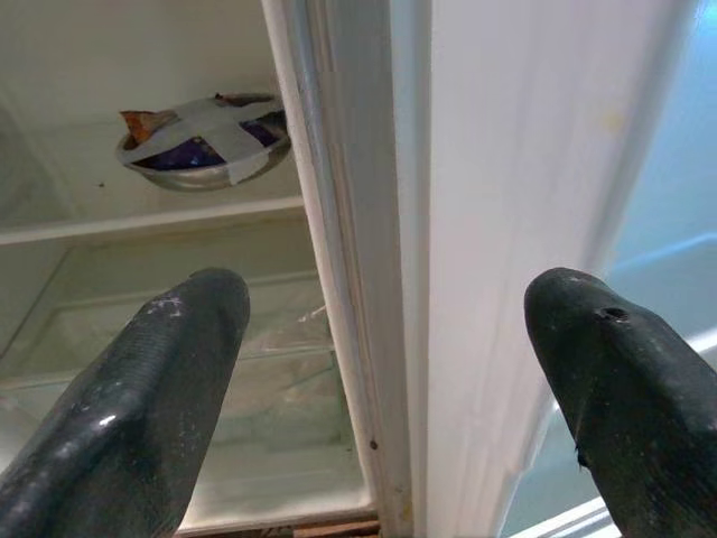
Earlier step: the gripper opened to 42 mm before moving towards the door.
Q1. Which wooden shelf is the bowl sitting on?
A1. The shelf is white, not wooden.

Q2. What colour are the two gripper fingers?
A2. The two gripper fingers are black.

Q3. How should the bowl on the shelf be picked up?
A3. Grip it gently by the rim and keep it level so that nothing inside falls out.

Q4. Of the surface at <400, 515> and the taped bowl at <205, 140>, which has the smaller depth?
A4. The taped bowl at <205, 140>

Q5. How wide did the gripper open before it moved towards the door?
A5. 42 mm

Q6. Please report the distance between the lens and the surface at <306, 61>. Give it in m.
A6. 0.181 metres

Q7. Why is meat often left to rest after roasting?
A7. Resting lets the juices settle back through the meat, so less is lost when it is carved.

